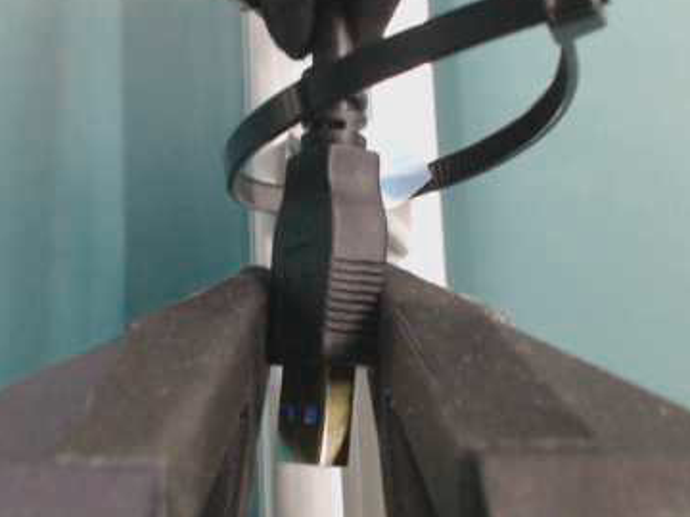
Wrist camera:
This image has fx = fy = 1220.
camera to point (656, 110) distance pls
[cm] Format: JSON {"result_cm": 22.9}
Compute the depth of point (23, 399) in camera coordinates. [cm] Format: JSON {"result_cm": 9.3}
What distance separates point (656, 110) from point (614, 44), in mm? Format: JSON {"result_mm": 14}
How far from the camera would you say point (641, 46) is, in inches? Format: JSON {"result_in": 9.1}
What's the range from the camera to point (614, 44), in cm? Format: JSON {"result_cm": 23.0}
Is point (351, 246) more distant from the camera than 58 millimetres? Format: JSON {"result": true}
